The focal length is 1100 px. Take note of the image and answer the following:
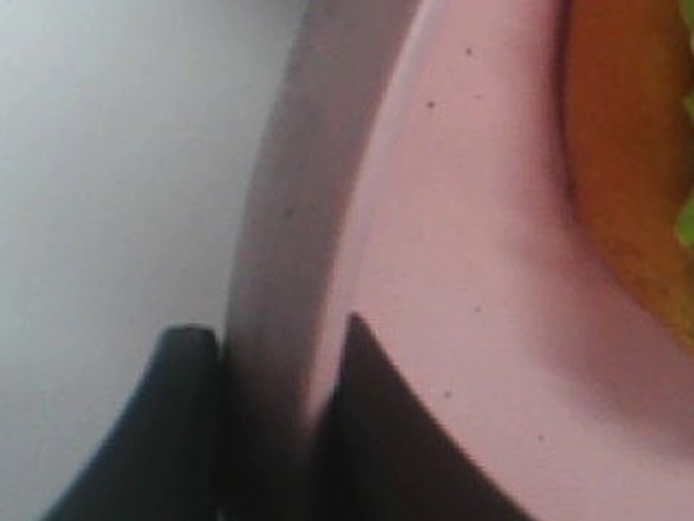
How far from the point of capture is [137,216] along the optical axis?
23.6 centimetres

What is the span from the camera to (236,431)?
0.102 metres

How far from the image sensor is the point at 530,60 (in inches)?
5.87

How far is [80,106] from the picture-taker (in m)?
0.222

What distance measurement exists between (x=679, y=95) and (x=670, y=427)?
0.183 ft

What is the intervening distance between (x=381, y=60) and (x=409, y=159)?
45 millimetres

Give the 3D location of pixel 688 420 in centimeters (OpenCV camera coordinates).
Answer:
(5.1, 2.3, 17.7)

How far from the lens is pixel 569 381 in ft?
0.528

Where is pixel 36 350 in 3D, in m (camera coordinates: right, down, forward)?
(-0.064, 0.019, 0.225)

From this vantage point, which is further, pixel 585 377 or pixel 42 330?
pixel 42 330

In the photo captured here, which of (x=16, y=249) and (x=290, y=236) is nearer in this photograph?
(x=290, y=236)

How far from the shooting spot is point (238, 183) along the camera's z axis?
9.95 inches

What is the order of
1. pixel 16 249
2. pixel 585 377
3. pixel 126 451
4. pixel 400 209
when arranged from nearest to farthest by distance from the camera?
pixel 126 451, pixel 400 209, pixel 585 377, pixel 16 249

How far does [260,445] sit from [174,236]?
150 mm

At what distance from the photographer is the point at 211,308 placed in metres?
0.253

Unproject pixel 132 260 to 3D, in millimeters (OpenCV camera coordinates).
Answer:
(-46, 0, 237)

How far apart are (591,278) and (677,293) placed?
0.043 feet

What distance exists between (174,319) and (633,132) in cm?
12.8

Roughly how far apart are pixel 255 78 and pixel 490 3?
117 mm

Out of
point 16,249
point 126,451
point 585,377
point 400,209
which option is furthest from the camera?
point 16,249

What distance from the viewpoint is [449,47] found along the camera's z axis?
0.138m

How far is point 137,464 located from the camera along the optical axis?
0.281 feet

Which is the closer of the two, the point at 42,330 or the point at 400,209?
the point at 400,209
